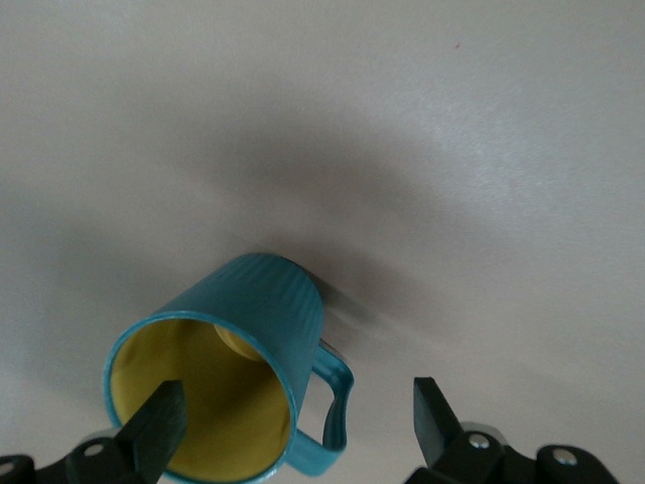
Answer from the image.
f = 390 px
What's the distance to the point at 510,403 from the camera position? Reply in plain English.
That's 24cm.
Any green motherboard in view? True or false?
false
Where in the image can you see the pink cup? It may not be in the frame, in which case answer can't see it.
can't see it
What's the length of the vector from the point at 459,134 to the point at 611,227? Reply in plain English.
I'd say 10cm.
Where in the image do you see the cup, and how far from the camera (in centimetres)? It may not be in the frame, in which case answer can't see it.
251,333, 15cm
